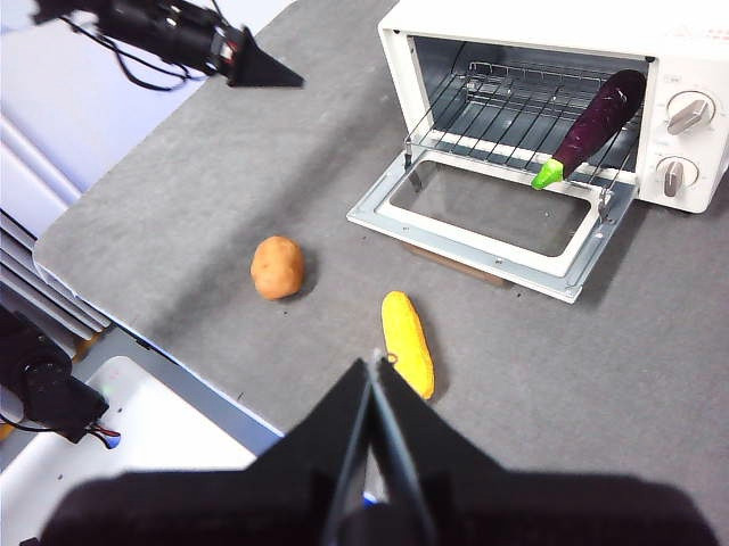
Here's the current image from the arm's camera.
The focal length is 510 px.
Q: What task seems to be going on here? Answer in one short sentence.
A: A robot seems to be moving toy vegetables into or out of a toaster oven.
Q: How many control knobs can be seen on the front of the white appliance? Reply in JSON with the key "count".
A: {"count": 2}
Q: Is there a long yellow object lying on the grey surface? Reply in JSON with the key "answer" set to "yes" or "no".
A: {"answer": "yes"}
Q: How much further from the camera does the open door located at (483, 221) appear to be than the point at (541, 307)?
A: 8.9 cm
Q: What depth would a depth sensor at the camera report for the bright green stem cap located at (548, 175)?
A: 51.7 cm
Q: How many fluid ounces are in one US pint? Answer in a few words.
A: 16 US fluid ounces
